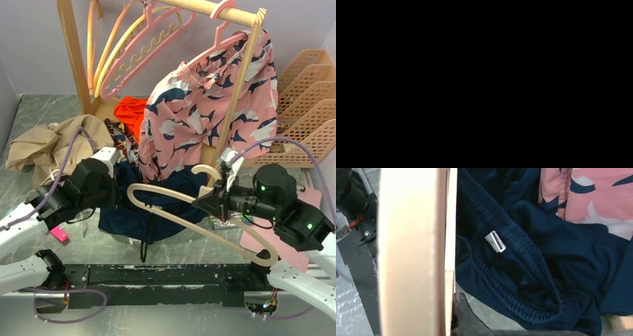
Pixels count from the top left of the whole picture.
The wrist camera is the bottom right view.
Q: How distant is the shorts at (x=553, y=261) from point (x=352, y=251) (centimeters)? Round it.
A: ~40cm
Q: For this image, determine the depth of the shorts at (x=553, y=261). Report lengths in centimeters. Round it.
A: ~35cm
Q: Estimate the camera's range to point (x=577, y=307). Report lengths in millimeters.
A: ~312mm
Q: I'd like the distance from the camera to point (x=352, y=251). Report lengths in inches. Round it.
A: ~19in
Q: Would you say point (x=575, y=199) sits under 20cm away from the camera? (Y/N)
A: N
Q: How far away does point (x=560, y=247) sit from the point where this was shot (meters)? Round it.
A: ~0.33m
